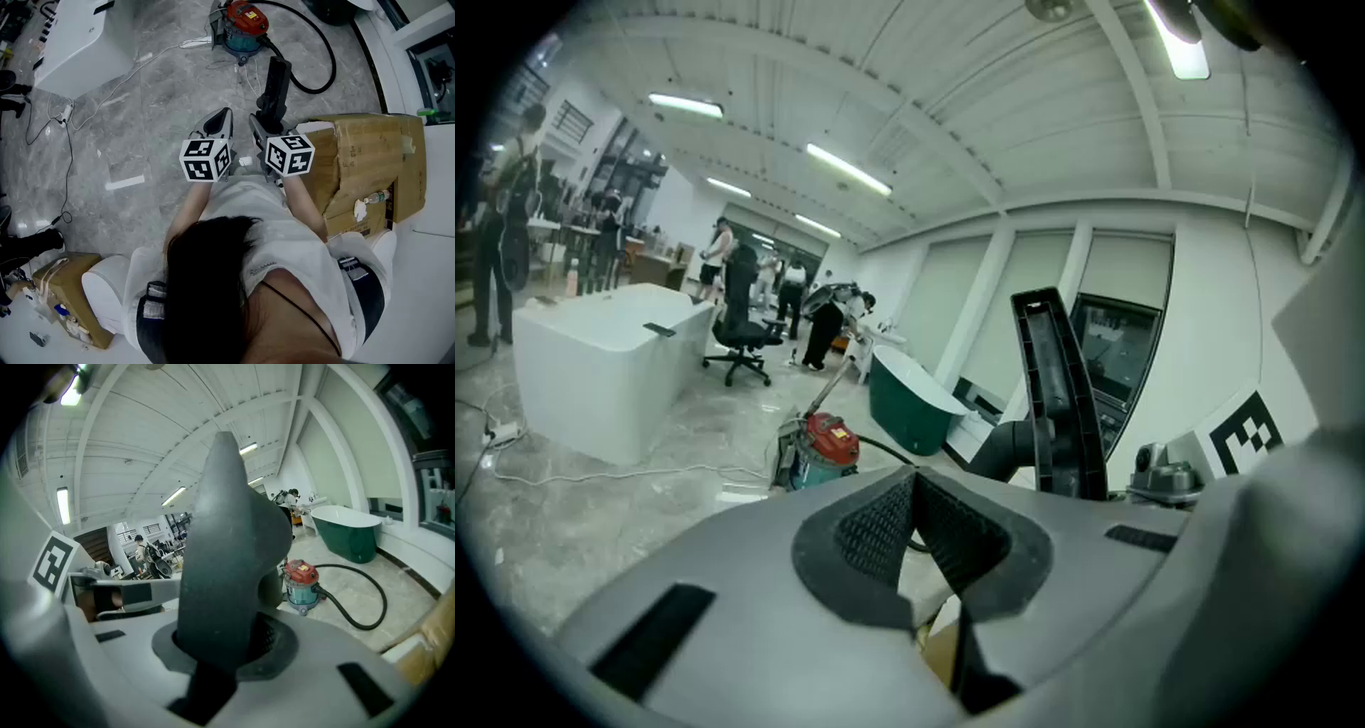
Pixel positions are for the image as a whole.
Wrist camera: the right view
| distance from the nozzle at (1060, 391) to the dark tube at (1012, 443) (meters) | 0.05 |
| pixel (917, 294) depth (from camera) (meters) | 3.50 |
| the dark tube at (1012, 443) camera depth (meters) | 0.15 |
